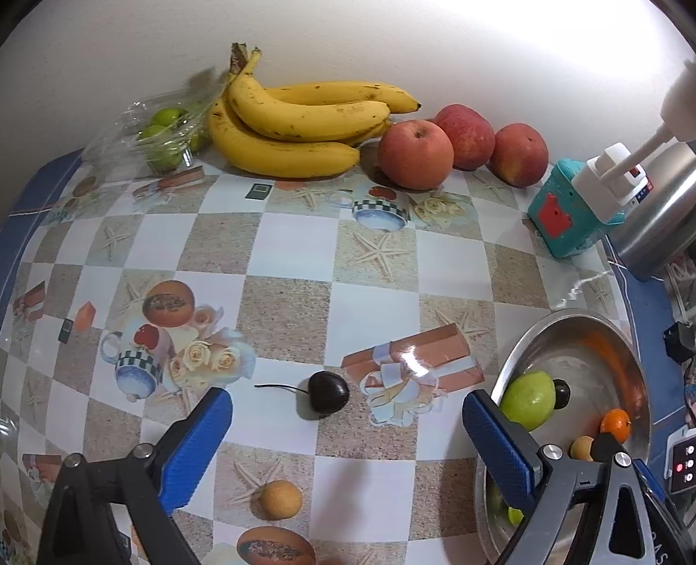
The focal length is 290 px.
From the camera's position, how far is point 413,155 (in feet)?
0.765

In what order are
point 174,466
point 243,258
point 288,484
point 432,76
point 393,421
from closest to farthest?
point 174,466, point 288,484, point 393,421, point 243,258, point 432,76

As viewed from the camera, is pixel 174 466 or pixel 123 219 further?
pixel 123 219

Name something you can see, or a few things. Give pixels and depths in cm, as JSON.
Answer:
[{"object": "dark cherry", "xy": [328, 393], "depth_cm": 16.2}, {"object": "small tan fruit", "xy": [280, 500], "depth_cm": 12.7}, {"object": "teal box", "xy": [565, 211], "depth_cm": 21.9}]

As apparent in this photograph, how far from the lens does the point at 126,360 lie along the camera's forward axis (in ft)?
0.573

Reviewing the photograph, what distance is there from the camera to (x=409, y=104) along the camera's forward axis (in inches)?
10.26

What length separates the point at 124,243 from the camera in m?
0.223

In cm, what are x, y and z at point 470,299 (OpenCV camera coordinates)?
(9.9, 1.2, 21.9)

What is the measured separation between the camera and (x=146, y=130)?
0.883ft

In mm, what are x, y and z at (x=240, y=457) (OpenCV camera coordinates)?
(-71, 113, 154)

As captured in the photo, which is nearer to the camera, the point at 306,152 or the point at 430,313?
the point at 430,313

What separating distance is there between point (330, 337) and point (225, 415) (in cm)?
10.5

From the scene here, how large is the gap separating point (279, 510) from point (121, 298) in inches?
8.46

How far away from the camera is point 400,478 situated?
0.155 meters

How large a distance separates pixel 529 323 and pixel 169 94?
522mm

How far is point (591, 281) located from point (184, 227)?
1.427 ft

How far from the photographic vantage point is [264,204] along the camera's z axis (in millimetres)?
249

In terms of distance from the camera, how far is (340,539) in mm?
131
